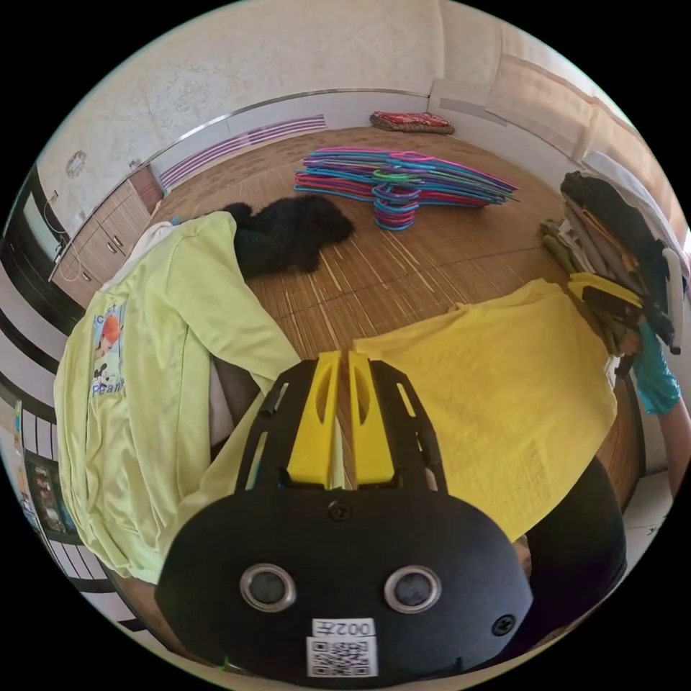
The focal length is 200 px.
> quick q: the spot at pixel (x=337, y=193) under 20 cm from the cam? Answer yes or no.
No
> Between the spot at pixel (x=393, y=200) and the spot at pixel (x=216, y=288), which is nearer the lens?
The spot at pixel (x=216, y=288)
> By what amount is the spot at pixel (x=237, y=269) deeper than the spot at pixel (x=202, y=327) in centimeters?
Around 5.1 cm
> Between the spot at pixel (x=504, y=368) and the spot at pixel (x=202, y=327), how far is it in centimeters?
Around 31.9 cm
